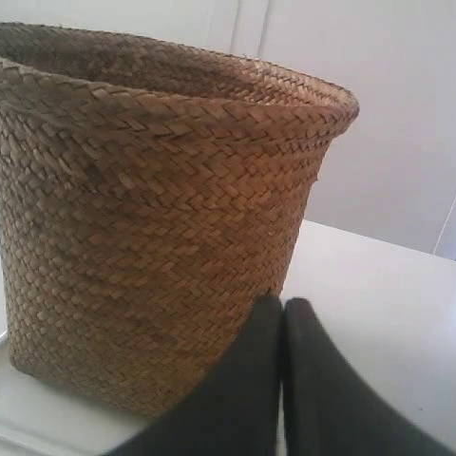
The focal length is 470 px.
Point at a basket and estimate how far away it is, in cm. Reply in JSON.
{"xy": [142, 219], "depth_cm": 25.8}
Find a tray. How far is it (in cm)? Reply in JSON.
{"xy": [18, 418], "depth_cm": 31.9}
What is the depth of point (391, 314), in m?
0.55
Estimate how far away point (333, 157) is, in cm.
101.1
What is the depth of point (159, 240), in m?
0.27
